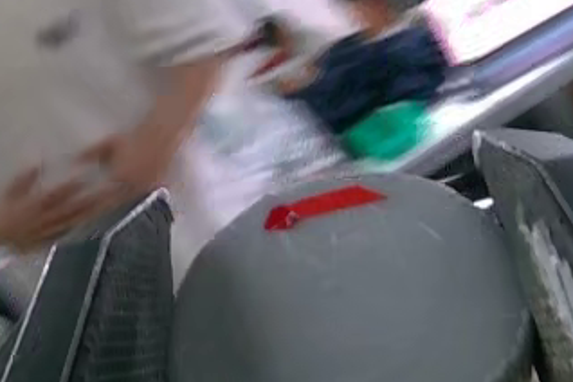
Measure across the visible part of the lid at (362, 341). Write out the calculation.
True size ≈ 4.3 cm
Edges: (171, 369), (530, 318)
Size in pixels = √((530 - 171)² + (369 - 318)²) = 363 px
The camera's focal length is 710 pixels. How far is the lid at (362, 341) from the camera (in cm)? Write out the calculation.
Depth = focal length × true size / size in pixels = 710 × 4.3 / 363 = 8.4 cm
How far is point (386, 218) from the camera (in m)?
0.10
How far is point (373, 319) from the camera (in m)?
0.09
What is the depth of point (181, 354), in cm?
8.9
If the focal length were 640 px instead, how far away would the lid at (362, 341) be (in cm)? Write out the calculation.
Depth = focal length × true size / size in pixels = 640 × 4.3 / 363 = 7.6 cm
